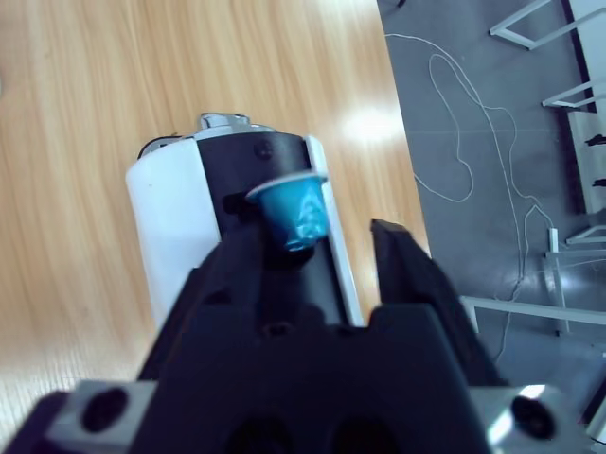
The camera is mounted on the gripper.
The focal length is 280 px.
Note to self: check how much farther the spot at (535, 231) is from the camera than the spot at (105, 89). [feet] Round it. The spot at (535, 231) sits 7 feet further back.
Would the blue capsule at (294, 209) be more than 0.2 feet from the camera in this shot? yes
From where this photo was taken, how far away is the spot at (574, 195), in feet? Round it. Around 9 feet.
Which lies at a shorter distance from the camera: the spot at (516, 313) or the spot at (590, 228)? That would be the spot at (516, 313).
distance camera the spot at (497, 34)
[feet] Round it. It's about 7 feet away.
what's the real distance the blue capsule at (294, 209) to the spot at (516, 313)
[feet] Round it. It's about 9 feet.
